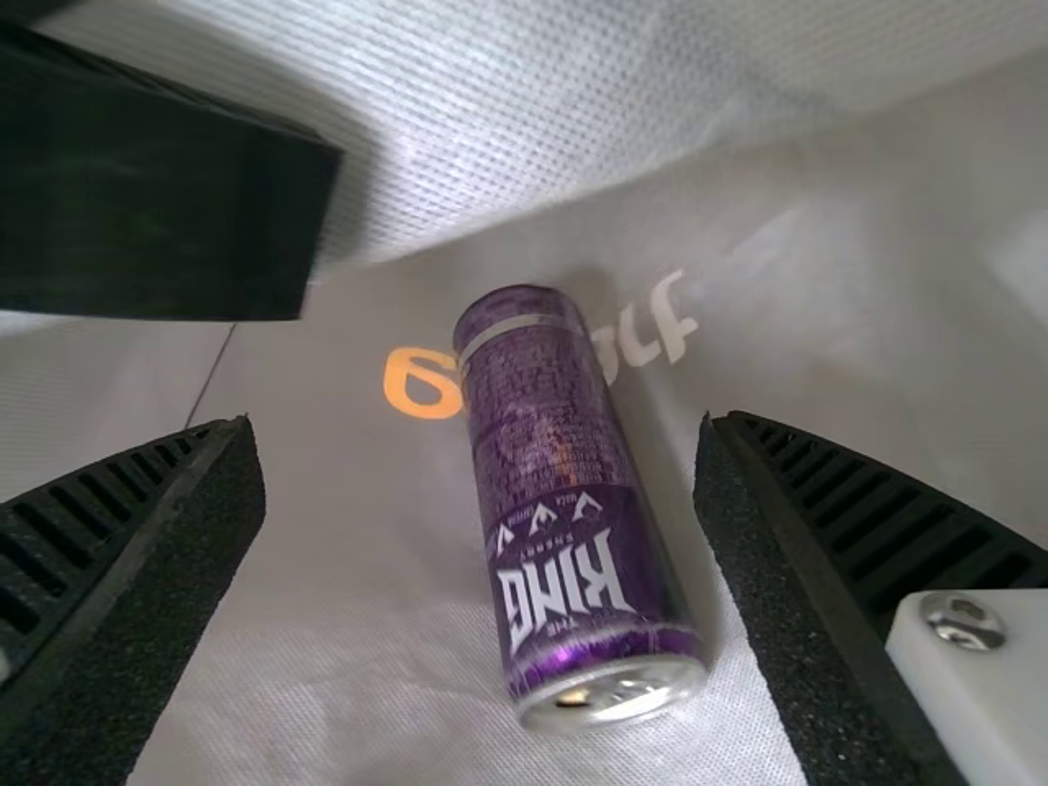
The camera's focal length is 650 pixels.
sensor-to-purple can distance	18.3 centimetres
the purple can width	5.0 centimetres
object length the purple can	15.1 centimetres
